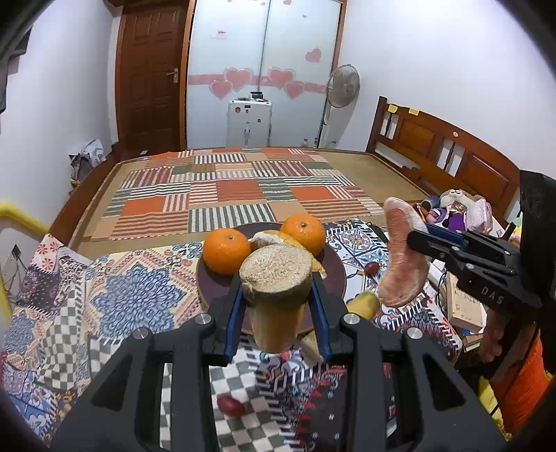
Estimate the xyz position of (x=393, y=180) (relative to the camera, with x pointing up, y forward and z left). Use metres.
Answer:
(0.274, 1.203, -0.730)

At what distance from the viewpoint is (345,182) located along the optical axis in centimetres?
104.5

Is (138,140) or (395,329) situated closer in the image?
(395,329)

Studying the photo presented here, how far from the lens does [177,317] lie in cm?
21.9

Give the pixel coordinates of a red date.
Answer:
(229, 405)

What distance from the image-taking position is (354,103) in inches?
66.54

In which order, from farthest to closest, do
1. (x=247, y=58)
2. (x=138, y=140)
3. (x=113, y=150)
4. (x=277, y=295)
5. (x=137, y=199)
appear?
(x=138, y=140)
(x=247, y=58)
(x=113, y=150)
(x=137, y=199)
(x=277, y=295)

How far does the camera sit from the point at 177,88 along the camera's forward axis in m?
1.881

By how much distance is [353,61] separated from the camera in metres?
1.535

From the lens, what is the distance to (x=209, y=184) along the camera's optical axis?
86.2 centimetres

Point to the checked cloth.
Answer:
[70,334]

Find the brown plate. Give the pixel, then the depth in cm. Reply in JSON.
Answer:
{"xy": [334, 278], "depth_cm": 27.3}

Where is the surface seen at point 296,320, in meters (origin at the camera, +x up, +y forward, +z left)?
(-0.053, 0.110, -0.010)

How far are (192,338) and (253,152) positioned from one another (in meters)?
1.261

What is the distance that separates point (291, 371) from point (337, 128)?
2161 mm

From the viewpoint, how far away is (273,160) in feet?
3.794

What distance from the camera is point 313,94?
1.920 metres

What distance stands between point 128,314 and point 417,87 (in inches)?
70.87

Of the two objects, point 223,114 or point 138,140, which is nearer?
point 223,114

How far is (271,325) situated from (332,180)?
39.59 inches
